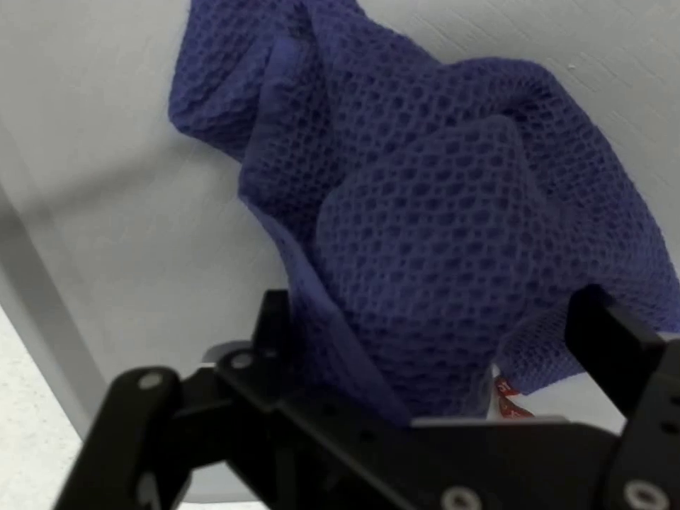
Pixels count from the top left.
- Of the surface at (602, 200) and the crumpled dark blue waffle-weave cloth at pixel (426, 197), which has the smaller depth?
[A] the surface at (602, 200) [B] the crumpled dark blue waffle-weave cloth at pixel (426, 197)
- B
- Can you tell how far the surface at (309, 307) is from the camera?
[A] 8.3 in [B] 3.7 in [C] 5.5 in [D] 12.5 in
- C
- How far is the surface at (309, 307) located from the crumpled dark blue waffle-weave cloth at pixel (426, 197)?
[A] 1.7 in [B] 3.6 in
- A
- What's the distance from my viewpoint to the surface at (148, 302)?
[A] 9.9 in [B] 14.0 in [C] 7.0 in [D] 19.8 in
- A
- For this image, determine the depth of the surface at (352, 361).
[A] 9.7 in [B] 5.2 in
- B
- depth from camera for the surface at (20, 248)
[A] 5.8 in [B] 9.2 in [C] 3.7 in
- B
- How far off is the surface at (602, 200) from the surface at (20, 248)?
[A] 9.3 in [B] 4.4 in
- A
